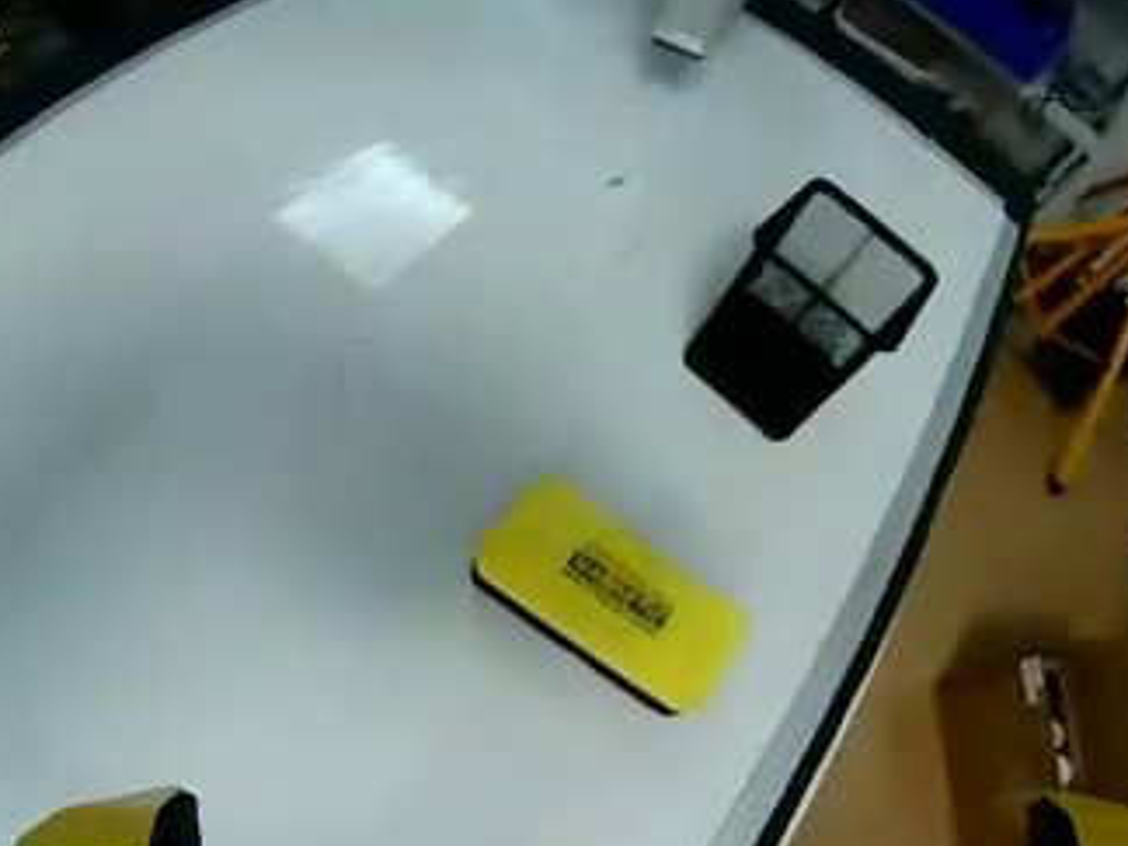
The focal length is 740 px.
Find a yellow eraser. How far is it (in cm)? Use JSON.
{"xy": [562, 562], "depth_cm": 29.3}
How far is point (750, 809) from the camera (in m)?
0.296
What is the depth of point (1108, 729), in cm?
115.4
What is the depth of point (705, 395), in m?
0.377
